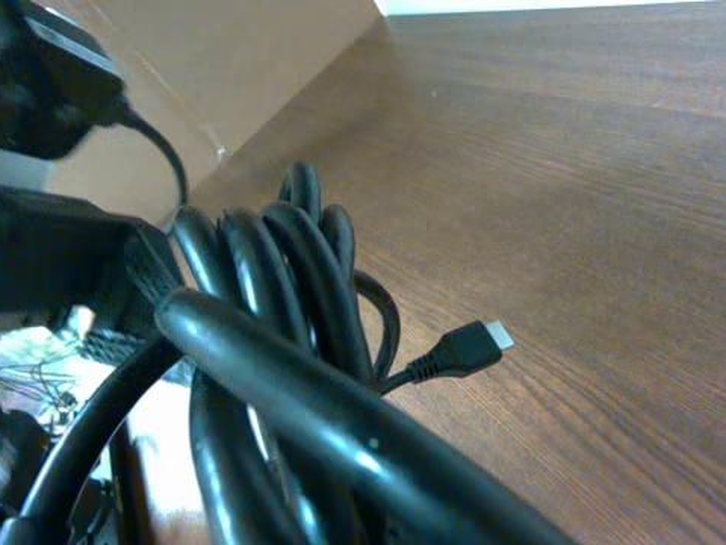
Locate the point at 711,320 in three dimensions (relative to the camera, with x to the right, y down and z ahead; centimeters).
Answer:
(21.1, 2.9, 30.1)

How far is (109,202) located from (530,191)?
2.411ft

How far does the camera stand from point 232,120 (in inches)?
35.55

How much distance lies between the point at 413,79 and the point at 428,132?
15.8cm

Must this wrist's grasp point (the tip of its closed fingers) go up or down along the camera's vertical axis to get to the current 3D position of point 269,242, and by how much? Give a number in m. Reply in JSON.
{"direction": "up", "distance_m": 0.040}

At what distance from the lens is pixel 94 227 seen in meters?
0.203

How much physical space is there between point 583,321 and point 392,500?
32.8 centimetres

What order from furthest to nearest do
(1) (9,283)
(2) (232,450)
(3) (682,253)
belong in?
(3) (682,253), (1) (9,283), (2) (232,450)

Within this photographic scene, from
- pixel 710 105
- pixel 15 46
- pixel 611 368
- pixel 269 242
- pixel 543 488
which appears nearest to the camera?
pixel 269 242

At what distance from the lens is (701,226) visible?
0.342 metres

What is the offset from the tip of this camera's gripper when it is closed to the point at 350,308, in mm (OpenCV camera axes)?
(0, -28, -6)

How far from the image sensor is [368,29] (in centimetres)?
96.0

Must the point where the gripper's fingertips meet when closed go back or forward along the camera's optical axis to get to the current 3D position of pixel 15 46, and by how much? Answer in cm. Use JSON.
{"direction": "forward", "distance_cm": 4.8}

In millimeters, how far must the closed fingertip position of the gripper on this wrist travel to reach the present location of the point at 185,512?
410

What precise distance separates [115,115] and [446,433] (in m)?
0.282

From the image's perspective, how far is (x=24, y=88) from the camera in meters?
0.153

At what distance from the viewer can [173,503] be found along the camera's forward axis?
445mm

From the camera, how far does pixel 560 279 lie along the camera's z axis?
0.375m

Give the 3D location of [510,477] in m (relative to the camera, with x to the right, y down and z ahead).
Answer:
(0.091, 0.127, 0.305)

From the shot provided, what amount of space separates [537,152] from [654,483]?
0.313 m

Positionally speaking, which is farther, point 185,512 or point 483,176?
point 483,176

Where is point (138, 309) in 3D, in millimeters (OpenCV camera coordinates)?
(-98, 16, 212)

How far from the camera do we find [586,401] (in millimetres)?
309

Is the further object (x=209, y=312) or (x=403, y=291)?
(x=403, y=291)

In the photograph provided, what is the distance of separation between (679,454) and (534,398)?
85mm

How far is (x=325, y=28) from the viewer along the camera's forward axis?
919 millimetres

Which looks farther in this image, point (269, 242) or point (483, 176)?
point (483, 176)
